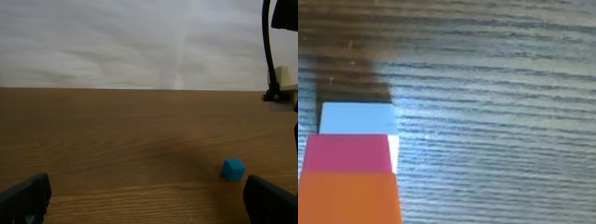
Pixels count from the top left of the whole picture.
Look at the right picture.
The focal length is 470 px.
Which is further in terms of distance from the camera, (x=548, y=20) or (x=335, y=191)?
(x=548, y=20)

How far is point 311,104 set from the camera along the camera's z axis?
0.547ft

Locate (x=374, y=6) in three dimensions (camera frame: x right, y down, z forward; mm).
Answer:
(-24, -35, 158)

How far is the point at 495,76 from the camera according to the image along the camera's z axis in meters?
0.18

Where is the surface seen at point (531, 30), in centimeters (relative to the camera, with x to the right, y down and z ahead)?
(2.6, -2.7, 17.2)

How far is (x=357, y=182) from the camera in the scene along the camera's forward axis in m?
0.11

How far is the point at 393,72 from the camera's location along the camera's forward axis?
0.17 m

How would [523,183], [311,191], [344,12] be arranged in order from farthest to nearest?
[523,183] > [344,12] > [311,191]

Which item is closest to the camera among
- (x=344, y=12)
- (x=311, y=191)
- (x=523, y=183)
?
(x=311, y=191)

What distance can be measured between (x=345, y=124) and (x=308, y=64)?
25mm

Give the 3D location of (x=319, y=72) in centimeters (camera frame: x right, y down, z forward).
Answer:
(-4.5, -1.4, 16.3)

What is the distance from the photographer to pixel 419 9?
0.529ft

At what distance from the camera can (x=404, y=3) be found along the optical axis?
0.522 ft

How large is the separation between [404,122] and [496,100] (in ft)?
0.11

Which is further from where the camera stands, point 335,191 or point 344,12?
point 344,12

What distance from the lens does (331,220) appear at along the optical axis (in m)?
0.10

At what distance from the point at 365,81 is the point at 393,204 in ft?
0.23

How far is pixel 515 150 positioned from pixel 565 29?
0.05 meters

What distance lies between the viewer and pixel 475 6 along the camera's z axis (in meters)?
0.17

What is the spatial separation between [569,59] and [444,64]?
0.04 metres

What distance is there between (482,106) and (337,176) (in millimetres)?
79

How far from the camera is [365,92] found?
0.554 feet
